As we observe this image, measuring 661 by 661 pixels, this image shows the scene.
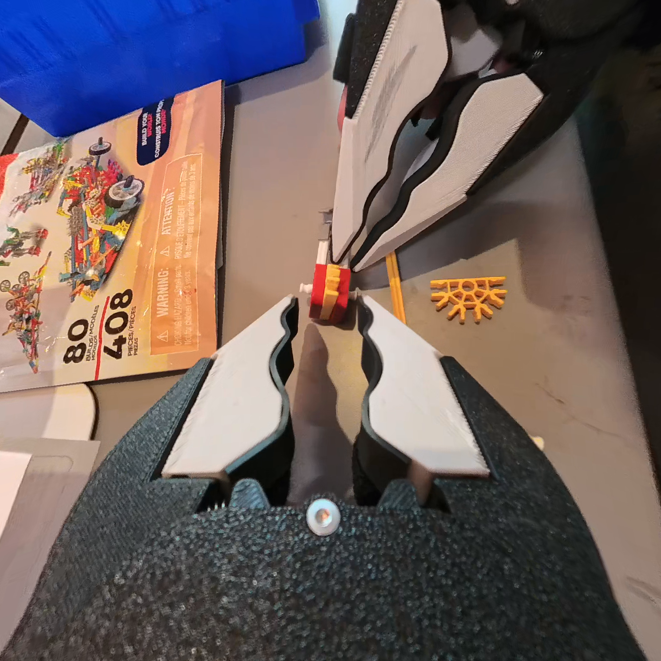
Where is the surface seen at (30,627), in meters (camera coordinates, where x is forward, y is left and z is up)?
(0.043, 0.044, -0.043)

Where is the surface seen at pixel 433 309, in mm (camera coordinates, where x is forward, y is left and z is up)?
(164, -58, 12)

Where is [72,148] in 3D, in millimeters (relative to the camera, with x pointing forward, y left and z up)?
(267, 235, 166)

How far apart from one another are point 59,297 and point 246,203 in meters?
0.160

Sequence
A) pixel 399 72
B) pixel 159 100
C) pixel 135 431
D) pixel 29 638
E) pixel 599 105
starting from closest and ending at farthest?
1. pixel 29 638
2. pixel 135 431
3. pixel 399 72
4. pixel 599 105
5. pixel 159 100

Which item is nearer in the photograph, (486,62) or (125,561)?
(125,561)

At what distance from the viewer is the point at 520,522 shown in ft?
0.178

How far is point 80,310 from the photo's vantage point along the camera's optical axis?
0.691 ft

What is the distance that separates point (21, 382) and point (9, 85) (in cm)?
25.0

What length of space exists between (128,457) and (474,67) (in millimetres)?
179

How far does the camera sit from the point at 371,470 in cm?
7.6

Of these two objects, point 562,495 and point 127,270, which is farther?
point 127,270

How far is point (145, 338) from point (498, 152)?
0.213 metres

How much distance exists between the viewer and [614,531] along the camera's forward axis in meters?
0.121

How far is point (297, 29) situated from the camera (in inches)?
8.96

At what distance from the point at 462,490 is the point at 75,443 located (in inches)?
6.03

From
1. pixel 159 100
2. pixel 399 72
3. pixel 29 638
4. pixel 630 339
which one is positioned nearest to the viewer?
pixel 29 638

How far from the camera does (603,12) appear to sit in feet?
0.313

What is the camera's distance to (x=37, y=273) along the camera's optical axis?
232mm

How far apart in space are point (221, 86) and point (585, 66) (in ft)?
0.789

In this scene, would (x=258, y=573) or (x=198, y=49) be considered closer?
(x=258, y=573)

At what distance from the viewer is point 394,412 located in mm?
75

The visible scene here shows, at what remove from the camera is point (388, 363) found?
0.091m
